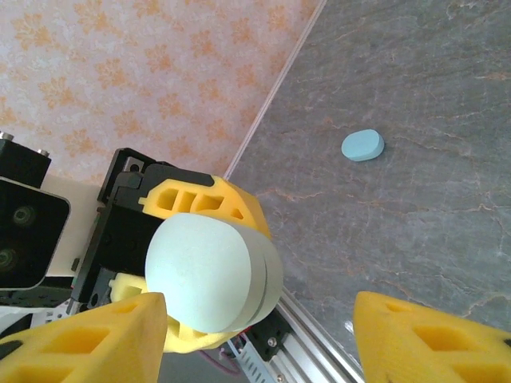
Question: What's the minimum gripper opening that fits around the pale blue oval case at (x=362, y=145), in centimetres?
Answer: 4.3 centimetres, roughly.

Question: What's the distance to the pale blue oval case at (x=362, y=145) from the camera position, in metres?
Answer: Close to 0.449 metres.

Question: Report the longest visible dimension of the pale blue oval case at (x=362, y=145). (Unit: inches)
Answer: Probably 2.4 inches.

